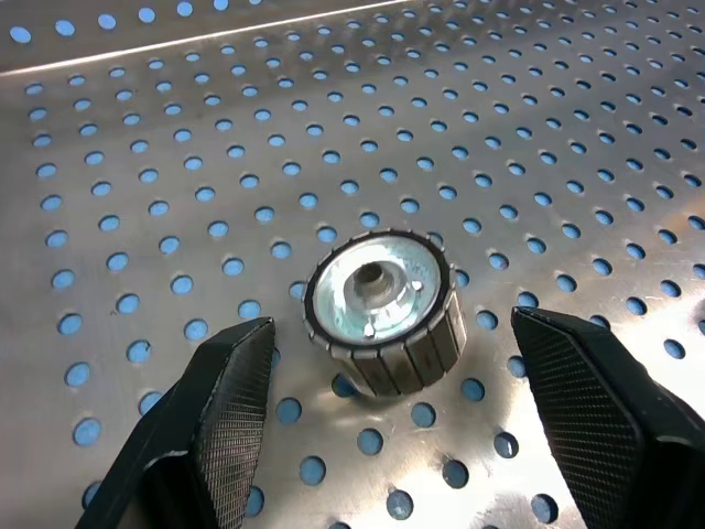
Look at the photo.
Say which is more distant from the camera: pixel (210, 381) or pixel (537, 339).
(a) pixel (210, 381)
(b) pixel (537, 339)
b
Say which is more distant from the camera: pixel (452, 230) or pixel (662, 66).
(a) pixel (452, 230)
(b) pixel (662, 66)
b
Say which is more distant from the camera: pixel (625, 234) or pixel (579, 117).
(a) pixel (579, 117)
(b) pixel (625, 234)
a
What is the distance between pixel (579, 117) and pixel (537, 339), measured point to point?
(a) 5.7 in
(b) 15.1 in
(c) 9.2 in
a
